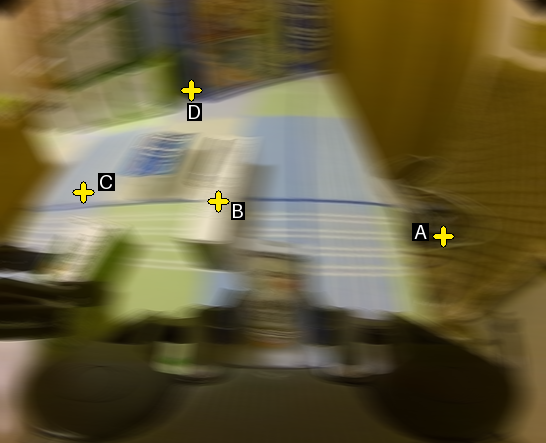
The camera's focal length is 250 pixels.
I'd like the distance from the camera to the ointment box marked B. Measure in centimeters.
18.5 cm.
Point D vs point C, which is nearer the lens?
Point C.
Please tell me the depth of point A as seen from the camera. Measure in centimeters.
57.5 cm.
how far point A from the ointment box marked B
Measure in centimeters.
63.3 cm.
